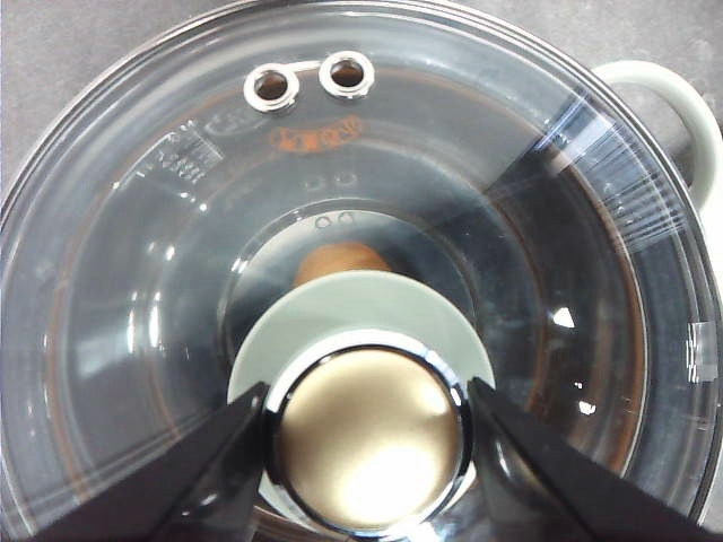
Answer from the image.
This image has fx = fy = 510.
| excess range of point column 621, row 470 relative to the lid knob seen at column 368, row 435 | 3.3 inches |
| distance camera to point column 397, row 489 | 4.2 inches |
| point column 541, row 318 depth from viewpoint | 9.7 inches |
